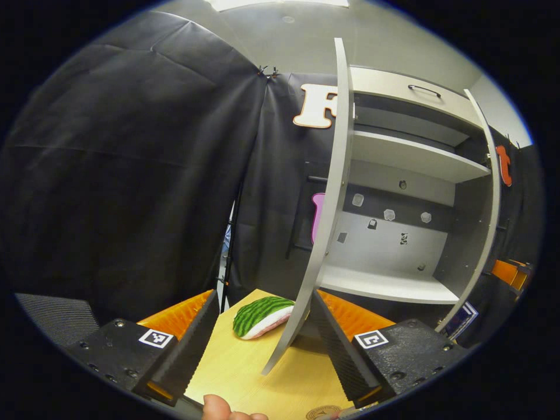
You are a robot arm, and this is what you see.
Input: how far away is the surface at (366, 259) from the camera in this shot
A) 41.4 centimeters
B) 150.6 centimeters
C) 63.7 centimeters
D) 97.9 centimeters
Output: C) 63.7 centimeters
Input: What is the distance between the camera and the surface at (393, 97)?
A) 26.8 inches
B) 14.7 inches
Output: B) 14.7 inches
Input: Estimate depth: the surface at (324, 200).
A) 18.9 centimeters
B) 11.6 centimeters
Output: A) 18.9 centimeters
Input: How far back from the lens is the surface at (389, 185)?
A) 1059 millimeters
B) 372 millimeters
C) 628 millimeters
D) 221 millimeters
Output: C) 628 millimeters
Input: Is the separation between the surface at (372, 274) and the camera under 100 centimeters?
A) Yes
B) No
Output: A) Yes
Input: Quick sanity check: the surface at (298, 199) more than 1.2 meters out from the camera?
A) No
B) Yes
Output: A) No
